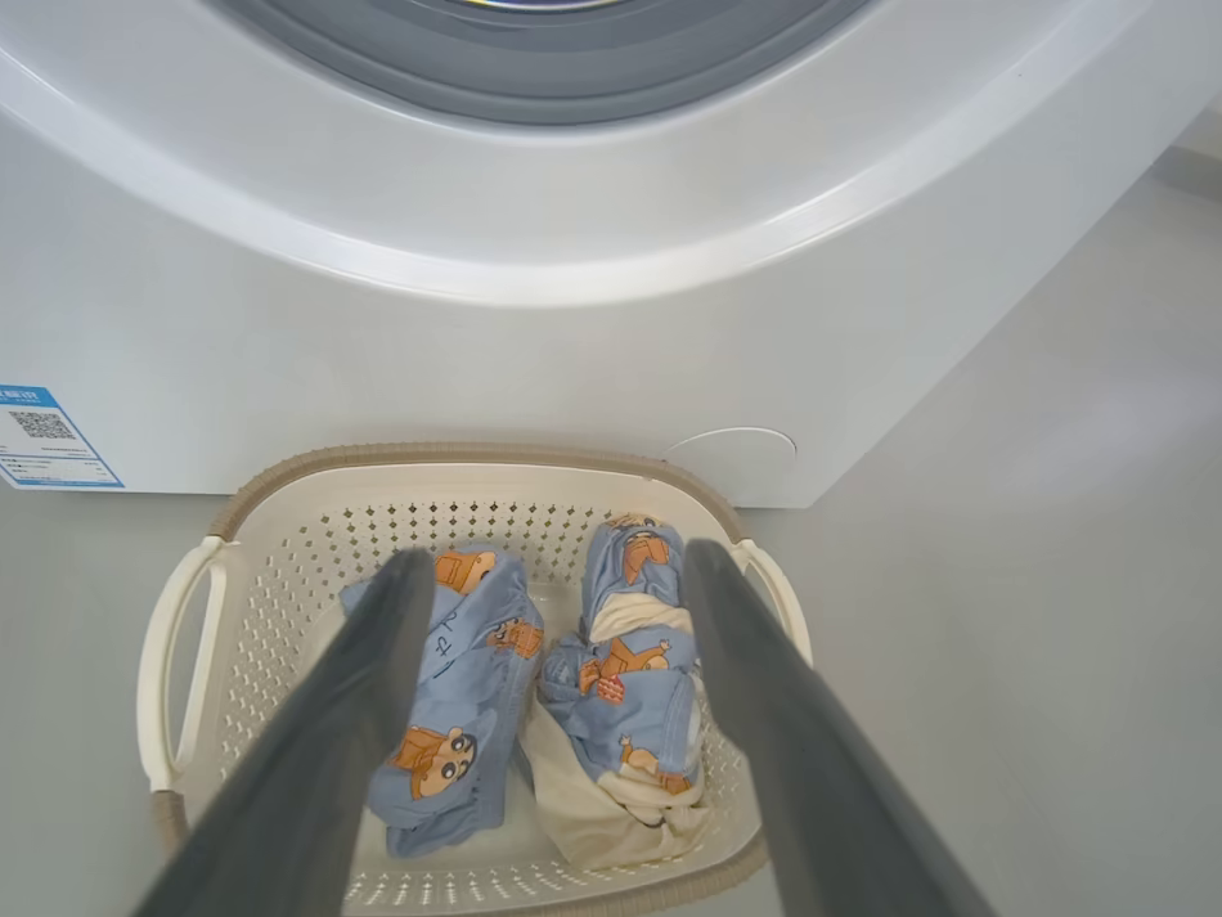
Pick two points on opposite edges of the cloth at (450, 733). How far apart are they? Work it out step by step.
Physical size: about 16.9 cm
Edge pixels: (424, 853), (492, 550)
Apparent size = sqrt((492 - 424)^2 + (853 - 550)^2) = 311 px
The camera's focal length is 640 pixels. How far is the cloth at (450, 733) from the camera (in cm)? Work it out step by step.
Distance from the camera = focal length * physical size / apparent size = 640 * 16.9 / 311 = 34.8 cm
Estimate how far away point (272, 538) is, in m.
0.335
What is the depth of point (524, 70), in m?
0.241
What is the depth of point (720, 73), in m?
0.238
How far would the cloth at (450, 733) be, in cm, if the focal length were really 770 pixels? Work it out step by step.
Distance from the camera = focal length * physical size / apparent size = 770 * 16.9 / 311 = 41.8 cm
